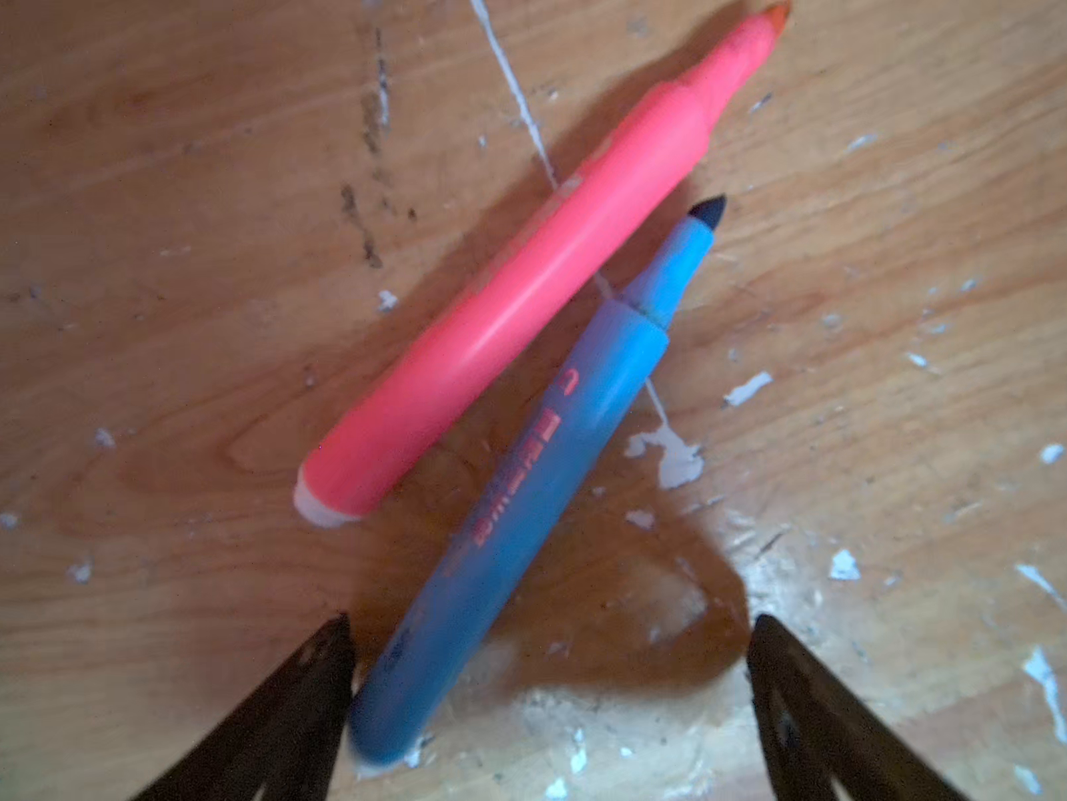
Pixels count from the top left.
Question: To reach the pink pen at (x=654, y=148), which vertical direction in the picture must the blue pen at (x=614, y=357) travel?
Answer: up

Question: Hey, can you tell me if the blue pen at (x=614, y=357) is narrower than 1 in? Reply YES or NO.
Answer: YES

